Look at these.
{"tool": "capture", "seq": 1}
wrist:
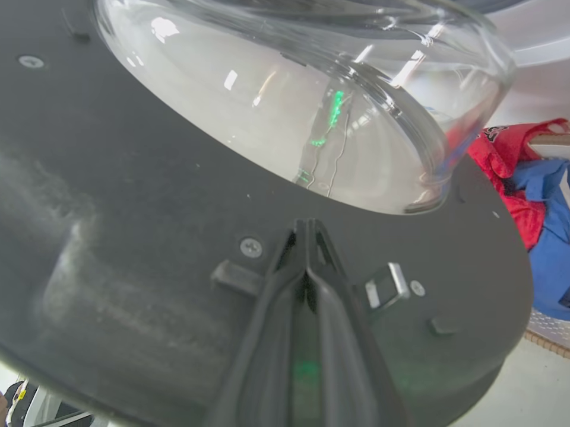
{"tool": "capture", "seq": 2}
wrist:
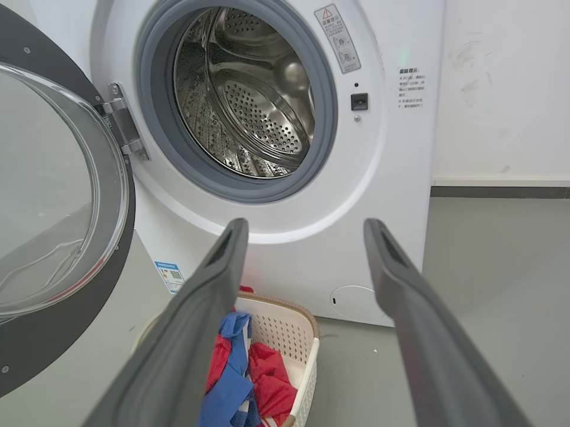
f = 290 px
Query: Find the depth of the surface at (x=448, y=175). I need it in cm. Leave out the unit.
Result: 97
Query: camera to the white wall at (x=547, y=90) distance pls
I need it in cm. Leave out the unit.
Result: 75
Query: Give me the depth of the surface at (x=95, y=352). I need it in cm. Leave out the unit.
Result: 72
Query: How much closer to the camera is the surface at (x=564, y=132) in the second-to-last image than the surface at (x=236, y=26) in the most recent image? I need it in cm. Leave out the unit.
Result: 37
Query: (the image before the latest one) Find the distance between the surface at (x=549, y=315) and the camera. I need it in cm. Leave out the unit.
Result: 37
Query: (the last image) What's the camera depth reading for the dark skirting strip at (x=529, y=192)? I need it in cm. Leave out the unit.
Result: 90
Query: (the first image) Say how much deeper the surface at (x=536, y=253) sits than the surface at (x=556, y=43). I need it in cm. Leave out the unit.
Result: 10
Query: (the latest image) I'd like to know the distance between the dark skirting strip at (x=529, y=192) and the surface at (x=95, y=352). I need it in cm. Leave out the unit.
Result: 133
